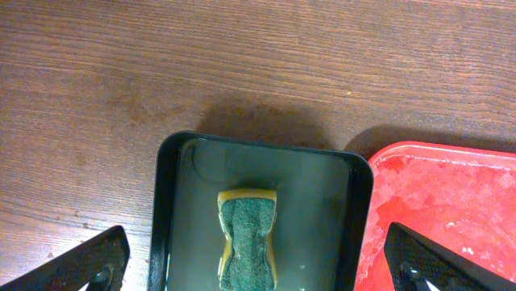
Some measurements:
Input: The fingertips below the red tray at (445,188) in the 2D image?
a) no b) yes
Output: b) yes
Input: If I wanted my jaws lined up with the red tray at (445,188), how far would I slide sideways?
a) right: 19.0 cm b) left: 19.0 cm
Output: a) right: 19.0 cm
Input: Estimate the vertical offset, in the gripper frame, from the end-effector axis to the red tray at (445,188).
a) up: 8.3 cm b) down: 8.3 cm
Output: b) down: 8.3 cm
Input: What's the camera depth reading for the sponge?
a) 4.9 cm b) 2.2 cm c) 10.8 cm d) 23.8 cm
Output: d) 23.8 cm
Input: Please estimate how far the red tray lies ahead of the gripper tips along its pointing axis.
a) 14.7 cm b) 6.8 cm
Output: a) 14.7 cm
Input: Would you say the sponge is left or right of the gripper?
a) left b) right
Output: a) left
